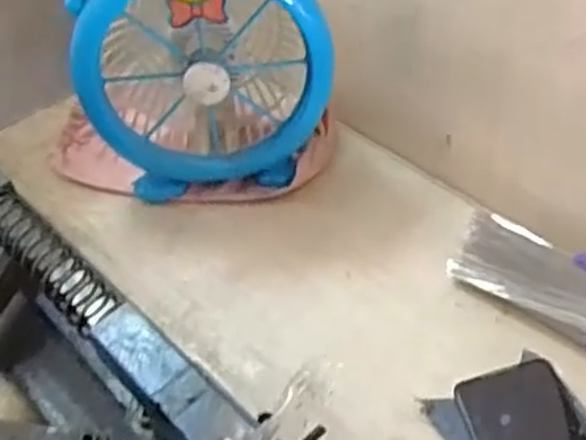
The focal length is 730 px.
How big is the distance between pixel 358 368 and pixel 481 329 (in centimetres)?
10.7

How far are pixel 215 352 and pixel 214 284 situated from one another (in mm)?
72

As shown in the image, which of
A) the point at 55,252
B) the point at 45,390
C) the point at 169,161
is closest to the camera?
the point at 55,252

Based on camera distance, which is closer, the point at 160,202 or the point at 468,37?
the point at 468,37

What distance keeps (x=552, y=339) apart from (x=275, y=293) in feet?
0.763

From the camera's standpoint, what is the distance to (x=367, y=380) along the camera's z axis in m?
0.586

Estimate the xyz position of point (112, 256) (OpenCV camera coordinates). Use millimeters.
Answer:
(-166, 32, 687)

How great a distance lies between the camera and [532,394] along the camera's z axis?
54.7 centimetres

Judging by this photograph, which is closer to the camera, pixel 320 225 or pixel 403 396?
pixel 403 396

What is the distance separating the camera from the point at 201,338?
612 mm

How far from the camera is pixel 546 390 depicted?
550 millimetres

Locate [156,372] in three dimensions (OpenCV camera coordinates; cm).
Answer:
(-7.3, 8.2, 40.7)

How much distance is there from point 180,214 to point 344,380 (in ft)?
0.786

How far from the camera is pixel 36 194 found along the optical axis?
74.6 centimetres

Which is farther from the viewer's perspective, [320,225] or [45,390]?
[320,225]

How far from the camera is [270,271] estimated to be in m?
0.669

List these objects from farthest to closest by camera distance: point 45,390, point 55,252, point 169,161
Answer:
point 169,161, point 45,390, point 55,252

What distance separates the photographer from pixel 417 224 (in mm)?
688

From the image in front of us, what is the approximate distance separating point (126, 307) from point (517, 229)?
1.113ft

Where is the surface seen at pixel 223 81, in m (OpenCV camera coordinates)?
(-0.060, -0.120, 0.635)

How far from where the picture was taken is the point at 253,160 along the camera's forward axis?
2.323ft

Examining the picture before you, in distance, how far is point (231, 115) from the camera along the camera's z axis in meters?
0.765

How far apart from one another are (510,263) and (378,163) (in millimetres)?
191
